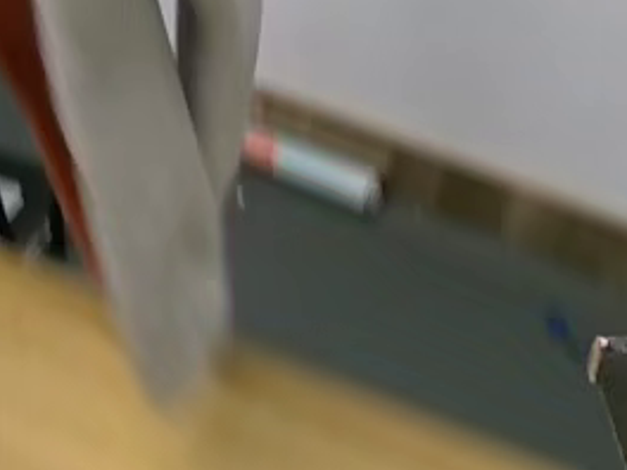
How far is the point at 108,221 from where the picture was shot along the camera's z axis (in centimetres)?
20.4

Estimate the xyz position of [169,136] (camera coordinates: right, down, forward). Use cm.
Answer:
(-3.2, -2.1, 20.1)

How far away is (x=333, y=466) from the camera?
25.9 cm

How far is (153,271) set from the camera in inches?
8.38

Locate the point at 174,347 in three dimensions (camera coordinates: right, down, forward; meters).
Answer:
(-0.035, 0.028, 0.225)

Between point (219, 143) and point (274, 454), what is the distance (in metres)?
0.095

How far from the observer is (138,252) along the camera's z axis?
0.686ft

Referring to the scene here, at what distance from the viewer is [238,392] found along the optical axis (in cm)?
27.3

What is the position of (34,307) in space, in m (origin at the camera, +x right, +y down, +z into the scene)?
(-0.091, 0.023, 0.291)

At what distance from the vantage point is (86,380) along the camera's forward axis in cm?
27.4

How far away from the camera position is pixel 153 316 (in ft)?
0.717

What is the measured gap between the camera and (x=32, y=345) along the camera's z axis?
282 mm

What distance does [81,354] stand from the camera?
280 millimetres
